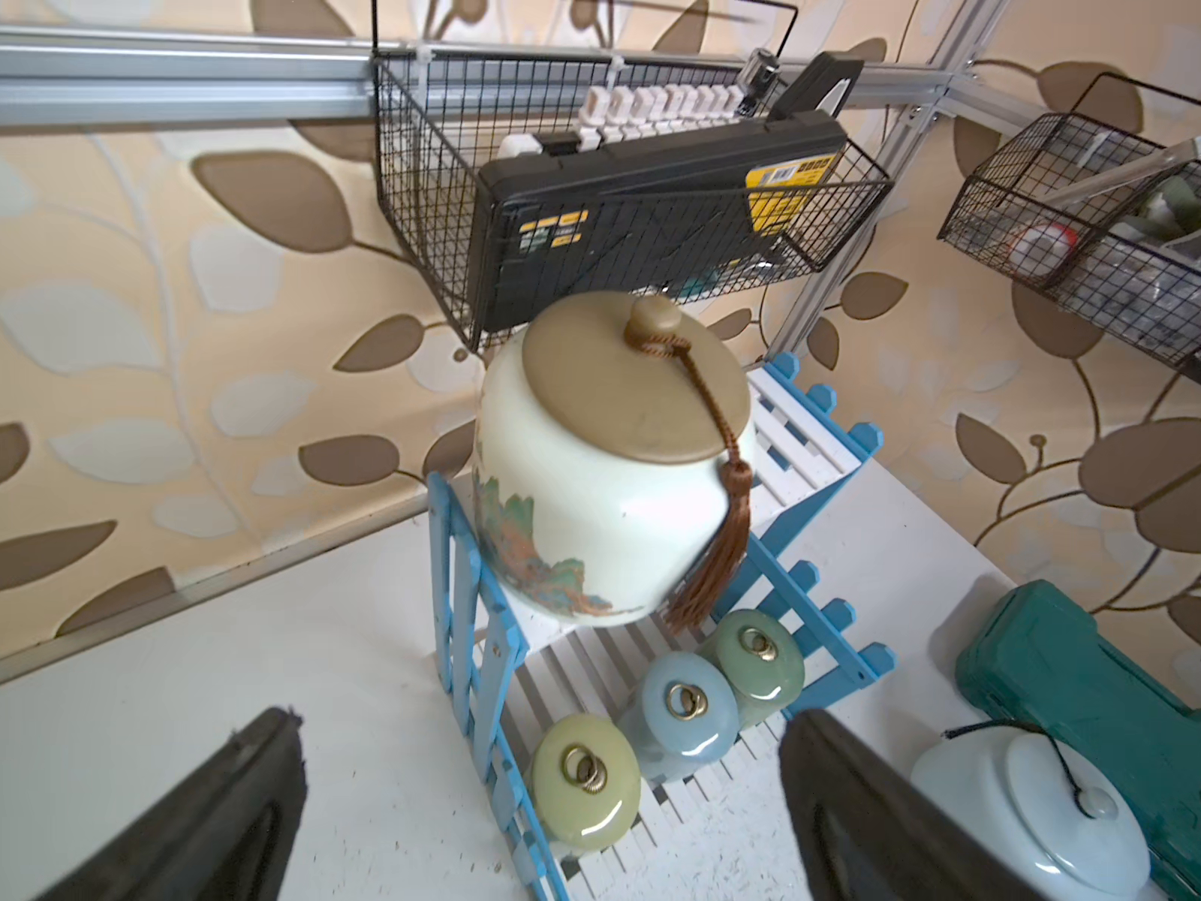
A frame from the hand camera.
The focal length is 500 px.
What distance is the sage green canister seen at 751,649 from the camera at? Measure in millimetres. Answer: It's roughly 429 millimetres from the lens.
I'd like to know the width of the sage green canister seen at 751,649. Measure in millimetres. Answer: It measures about 69 millimetres.
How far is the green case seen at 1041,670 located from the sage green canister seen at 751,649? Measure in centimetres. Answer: ~36.8 centimetres
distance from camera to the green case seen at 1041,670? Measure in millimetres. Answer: Around 530 millimetres.
